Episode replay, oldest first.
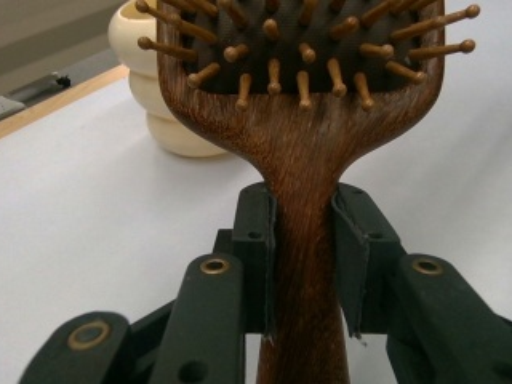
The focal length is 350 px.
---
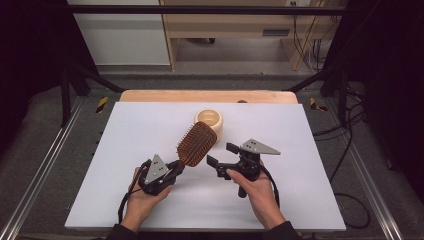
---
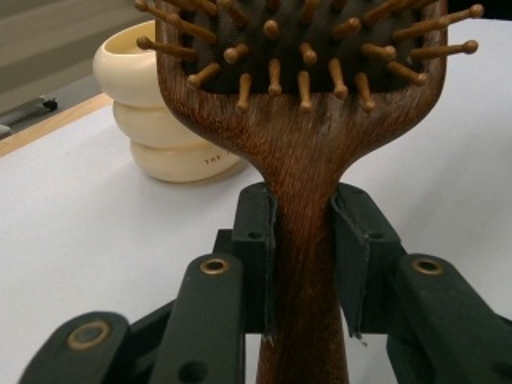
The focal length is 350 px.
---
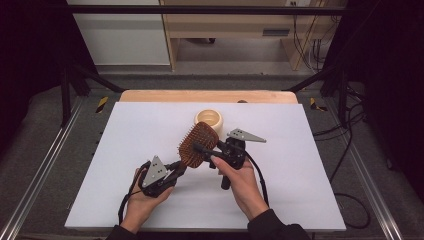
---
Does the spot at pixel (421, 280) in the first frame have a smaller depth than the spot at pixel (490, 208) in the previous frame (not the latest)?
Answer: Yes.
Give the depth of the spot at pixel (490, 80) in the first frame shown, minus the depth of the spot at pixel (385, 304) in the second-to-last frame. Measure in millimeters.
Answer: 205 mm.
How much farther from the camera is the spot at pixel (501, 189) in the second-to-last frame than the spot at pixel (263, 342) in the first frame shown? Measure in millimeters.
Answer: 127 mm.
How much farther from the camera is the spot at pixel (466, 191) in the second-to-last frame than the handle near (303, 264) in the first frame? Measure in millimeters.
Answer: 134 mm.
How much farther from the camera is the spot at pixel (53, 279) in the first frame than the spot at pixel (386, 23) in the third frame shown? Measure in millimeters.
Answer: 122 mm.
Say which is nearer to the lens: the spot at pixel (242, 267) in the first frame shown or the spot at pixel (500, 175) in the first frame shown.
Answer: The spot at pixel (242, 267) in the first frame shown.
